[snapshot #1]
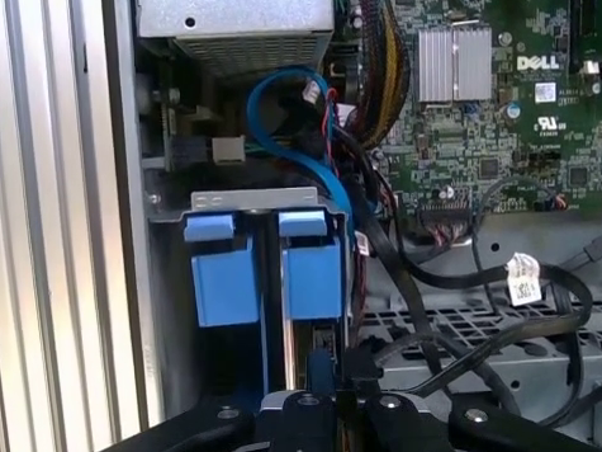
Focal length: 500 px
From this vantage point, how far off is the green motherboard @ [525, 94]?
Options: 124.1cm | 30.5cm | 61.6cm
30.5cm
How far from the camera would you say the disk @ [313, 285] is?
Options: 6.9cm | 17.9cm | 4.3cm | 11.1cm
17.9cm
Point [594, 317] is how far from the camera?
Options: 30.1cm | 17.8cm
30.1cm
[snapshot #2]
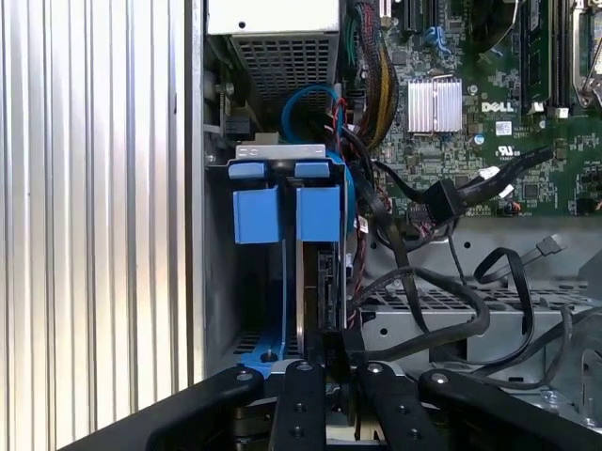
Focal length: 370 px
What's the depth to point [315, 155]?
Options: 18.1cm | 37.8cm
18.1cm
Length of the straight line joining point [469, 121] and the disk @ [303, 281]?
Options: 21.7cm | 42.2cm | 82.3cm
21.7cm
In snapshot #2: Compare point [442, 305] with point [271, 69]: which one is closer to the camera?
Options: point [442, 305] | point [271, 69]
point [271, 69]
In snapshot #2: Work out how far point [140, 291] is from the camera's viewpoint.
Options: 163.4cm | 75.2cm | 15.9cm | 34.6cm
34.6cm
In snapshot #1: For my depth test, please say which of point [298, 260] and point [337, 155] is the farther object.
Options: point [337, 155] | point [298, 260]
point [337, 155]
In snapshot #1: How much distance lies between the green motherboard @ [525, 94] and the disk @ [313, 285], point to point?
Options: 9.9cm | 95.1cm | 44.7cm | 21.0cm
21.0cm
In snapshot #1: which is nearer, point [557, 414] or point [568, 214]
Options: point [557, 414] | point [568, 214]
point [557, 414]
